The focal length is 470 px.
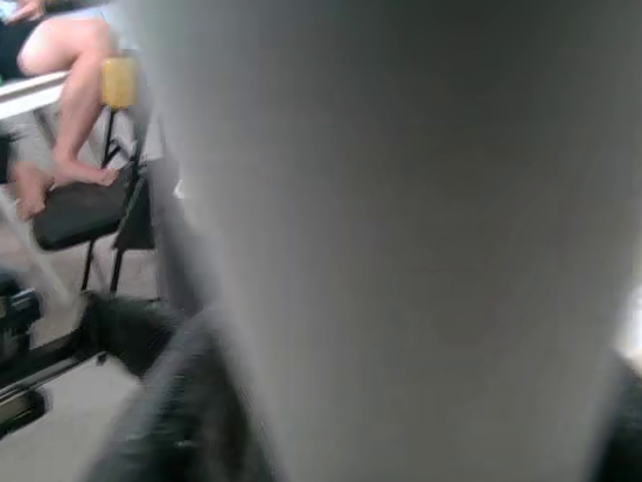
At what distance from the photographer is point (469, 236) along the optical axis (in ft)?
0.16

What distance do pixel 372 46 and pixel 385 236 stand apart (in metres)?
0.02

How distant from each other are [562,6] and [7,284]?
0.18m

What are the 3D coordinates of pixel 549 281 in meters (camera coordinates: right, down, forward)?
(0.024, 0.004, 0.050)

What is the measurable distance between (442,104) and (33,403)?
18.5 cm

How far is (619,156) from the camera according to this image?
4.6 cm

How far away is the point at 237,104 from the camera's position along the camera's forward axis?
1.79 inches

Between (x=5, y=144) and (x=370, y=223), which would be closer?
(x=370, y=223)

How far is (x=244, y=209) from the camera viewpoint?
51 mm

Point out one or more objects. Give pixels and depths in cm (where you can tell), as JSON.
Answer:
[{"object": "seated person", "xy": [67, 56]}, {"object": "leg", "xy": [404, 232], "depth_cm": 4.8}]

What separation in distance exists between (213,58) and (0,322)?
0.16 m

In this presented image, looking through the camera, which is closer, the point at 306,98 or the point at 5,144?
the point at 306,98

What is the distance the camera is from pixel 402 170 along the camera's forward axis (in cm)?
4.5

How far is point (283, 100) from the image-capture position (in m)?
0.04

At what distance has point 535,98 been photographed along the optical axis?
43 mm

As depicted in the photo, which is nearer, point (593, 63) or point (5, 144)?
point (593, 63)

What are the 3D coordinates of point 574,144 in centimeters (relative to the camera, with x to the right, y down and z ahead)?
(2.4, -0.9, 4.4)

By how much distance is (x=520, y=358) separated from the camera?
0.178ft
